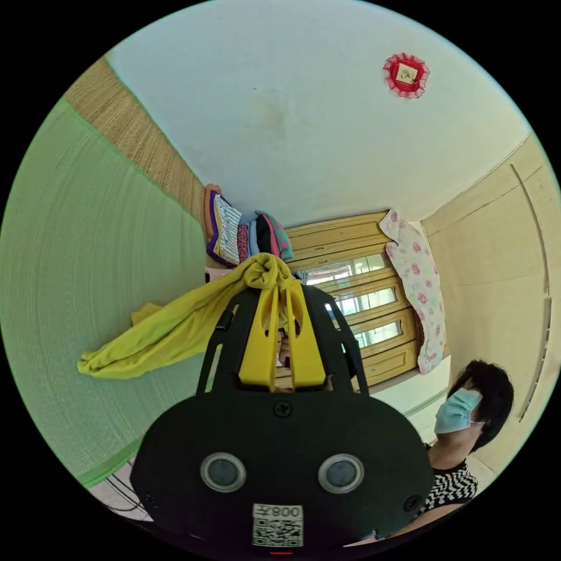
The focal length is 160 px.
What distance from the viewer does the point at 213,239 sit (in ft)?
3.369

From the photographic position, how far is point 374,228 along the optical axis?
1811mm

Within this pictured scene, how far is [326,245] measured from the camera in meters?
1.831

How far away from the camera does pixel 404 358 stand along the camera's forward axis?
1.554 metres

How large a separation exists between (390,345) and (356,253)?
1170 millimetres

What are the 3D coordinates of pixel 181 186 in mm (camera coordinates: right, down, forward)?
(-593, -577, 756)

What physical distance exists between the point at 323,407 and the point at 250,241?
59.88 inches

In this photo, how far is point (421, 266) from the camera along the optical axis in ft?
5.371

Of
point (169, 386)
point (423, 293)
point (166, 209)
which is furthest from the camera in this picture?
point (423, 293)

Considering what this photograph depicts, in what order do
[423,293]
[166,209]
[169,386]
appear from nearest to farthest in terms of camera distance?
[169,386]
[166,209]
[423,293]

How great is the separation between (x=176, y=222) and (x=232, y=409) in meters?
0.936

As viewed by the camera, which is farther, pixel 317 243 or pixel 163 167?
pixel 317 243

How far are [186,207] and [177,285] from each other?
1.576 feet

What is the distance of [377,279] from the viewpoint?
1.772 metres

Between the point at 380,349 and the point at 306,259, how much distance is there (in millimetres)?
1371

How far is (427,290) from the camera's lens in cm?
156.2

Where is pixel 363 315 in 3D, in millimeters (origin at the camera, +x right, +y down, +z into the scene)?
(945, 357, 1753)

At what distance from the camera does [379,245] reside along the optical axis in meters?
1.788

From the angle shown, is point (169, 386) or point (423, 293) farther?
point (423, 293)

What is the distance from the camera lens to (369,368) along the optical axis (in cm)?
159.1

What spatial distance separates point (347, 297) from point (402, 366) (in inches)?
45.10

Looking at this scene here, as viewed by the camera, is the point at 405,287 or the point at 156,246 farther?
the point at 405,287

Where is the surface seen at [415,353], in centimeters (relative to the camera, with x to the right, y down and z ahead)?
(165.2, 85.4, 153.6)
